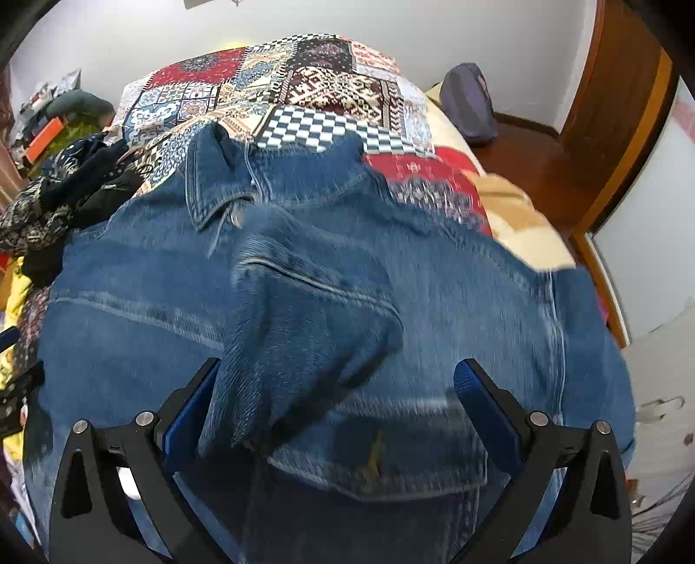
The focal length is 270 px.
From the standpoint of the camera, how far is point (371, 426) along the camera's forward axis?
0.126m

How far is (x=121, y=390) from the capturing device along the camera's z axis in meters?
0.111

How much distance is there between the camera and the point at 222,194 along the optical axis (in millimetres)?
209

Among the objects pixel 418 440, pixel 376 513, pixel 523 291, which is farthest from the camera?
pixel 523 291

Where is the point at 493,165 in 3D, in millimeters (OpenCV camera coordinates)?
(753, -597, 1049)

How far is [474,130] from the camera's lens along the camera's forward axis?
1.044m

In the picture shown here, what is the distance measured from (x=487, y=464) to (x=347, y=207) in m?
0.214

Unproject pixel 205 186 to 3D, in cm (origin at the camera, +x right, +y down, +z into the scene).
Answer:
(-12.1, -9.2, 20.7)

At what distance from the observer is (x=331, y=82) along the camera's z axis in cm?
39.3

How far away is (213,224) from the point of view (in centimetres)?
20.8

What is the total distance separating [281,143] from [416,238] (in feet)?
0.668

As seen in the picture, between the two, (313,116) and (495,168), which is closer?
(313,116)

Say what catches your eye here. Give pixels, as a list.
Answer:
- sleeve (304, 330)

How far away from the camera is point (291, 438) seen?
0.116 meters

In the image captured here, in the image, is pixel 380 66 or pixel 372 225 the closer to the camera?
pixel 372 225

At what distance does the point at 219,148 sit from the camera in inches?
8.59

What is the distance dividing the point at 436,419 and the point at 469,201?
0.690 feet

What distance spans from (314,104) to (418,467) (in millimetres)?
507
